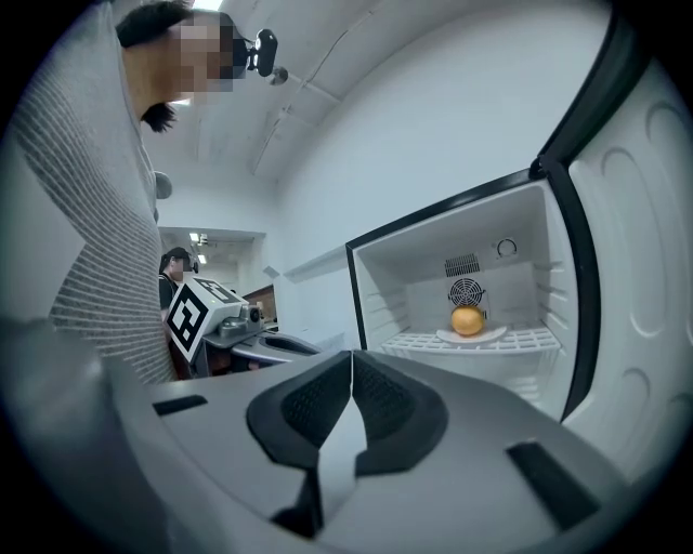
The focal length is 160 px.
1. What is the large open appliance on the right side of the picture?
A refrigerator
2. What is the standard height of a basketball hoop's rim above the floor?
10 feet (about 3.05 metres)
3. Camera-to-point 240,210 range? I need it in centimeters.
about 202.3 centimetres
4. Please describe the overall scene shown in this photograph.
A wide-angle view from a gripper faces an open, mostly empty refrigerator with a round orange-coloured item on a white plate inside. A person in a grey top and headgear stands on the left, and another person is visible in the background beyond a cube bearing black-and-white markers. The room has white walls and a white ceiling.
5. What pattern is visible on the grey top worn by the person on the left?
Thin stripes
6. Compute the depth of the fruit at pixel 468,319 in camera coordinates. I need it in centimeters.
about 27.5 centimetres
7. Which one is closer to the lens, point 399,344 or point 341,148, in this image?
point 399,344
